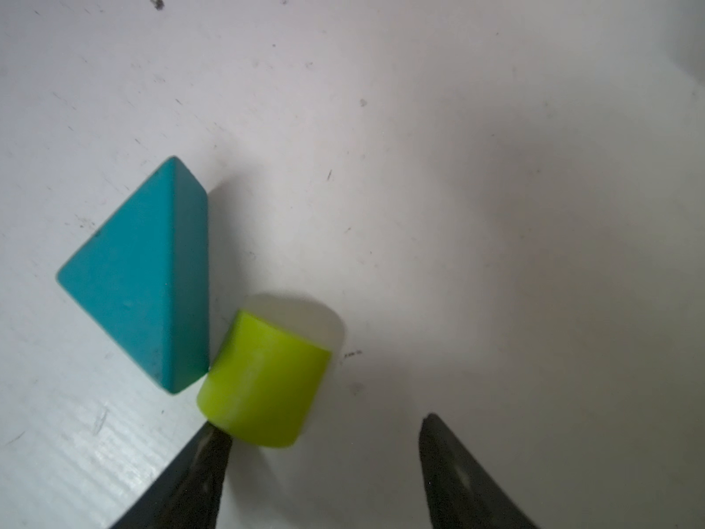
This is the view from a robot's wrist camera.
How far back from the lens is pixel (x=48, y=54)? Give it in centimeters. No need to be exact. Say it as you would aloud.
Answer:
ten centimetres
How far off is pixel (x=81, y=114) from whoever took this picture? Give it in centimeters. No need to be exact. Say it as you would aloud.
Answer:
ten centimetres
how far away is pixel (x=572, y=158) from the camera in this shot
Give it in centimeters. No need to be exact. Say it as you would aloud.
Answer:
thirteen centimetres
Roughly how far is pixel (x=48, y=54) from pixel (x=635, y=173) in the actual scene? Give it in centimeters. No need to be exact. Say it as you would aloud.
Answer:
twenty-three centimetres
